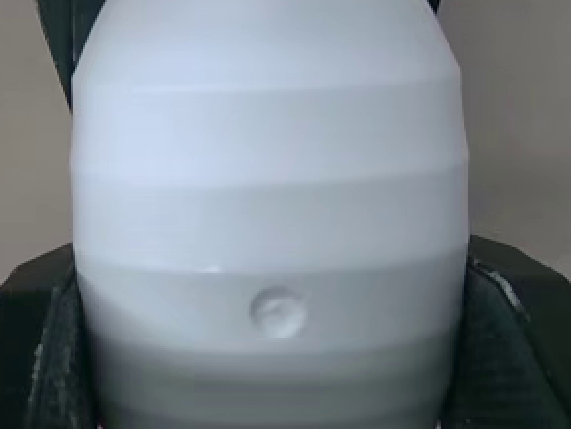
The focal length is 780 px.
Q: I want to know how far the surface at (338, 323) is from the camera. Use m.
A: 0.075
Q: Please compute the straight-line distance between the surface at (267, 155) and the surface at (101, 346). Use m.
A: 0.027
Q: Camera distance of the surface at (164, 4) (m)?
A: 0.079
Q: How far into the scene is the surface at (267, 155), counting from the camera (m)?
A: 0.073
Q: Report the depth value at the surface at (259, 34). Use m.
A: 0.076
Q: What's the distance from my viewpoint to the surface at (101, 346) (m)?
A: 0.080
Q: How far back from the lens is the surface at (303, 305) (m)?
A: 0.074
